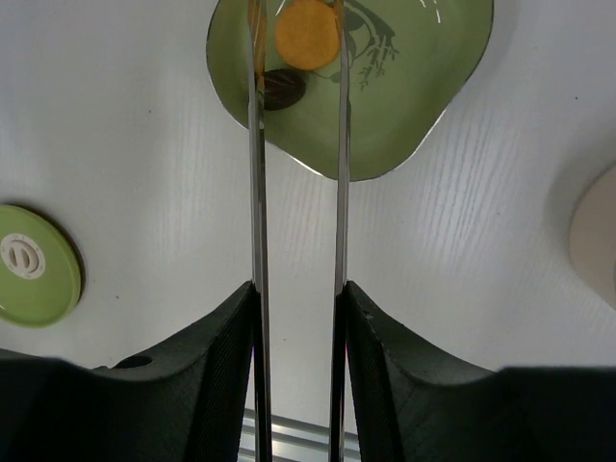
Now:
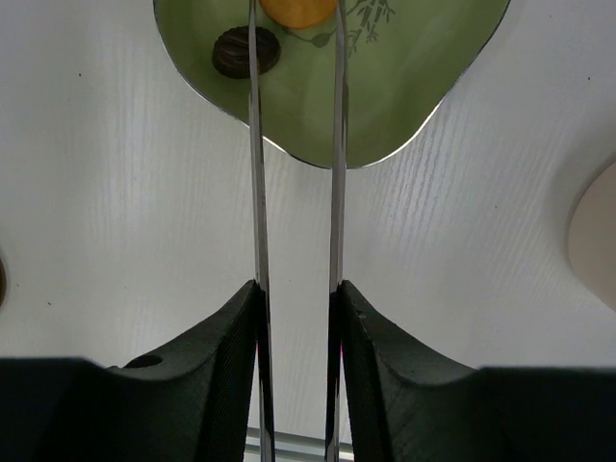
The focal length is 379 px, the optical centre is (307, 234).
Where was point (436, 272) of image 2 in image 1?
[447, 274]
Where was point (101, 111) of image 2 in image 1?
[164, 138]
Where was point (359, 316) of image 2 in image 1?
on the gripper
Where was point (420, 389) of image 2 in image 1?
on the gripper
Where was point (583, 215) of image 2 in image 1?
[581, 220]
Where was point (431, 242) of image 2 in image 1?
[441, 245]
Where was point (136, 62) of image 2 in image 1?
[192, 99]
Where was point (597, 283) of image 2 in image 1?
[595, 282]
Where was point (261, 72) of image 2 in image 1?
[289, 104]
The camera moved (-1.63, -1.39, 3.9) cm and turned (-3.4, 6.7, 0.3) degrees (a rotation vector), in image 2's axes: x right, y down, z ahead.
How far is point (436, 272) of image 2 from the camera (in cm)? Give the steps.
Same point in image 1: (447, 274)
Lens distortion: small
Corrected for the turn = (447, 274) rotated by (3.4, -6.7, -0.3) degrees = (398, 250)
Disparity in x = 398 - 436 = -38 px
Pixels from centre = 398 - 307 = 91 px
Depth = (focal length × move right - pixels from centre × move ahead) / disparity = (379 × (-1.63) - 91 × 3.9) / (-38) = (-617.77 - 354.9) / (-38) = -972.67 / (-38) = 25.6 cm
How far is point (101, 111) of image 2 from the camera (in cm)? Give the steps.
Same point in image 1: (164, 138)
Lens distortion: small
Corrected for the turn = (164, 138) rotated by (3.4, -6.7, -0.3) degrees = (107, 109)
Disparity in x = 107 - 101 = 6 px, too small to triangulate
Depth by eye ≈ 22.2 cm
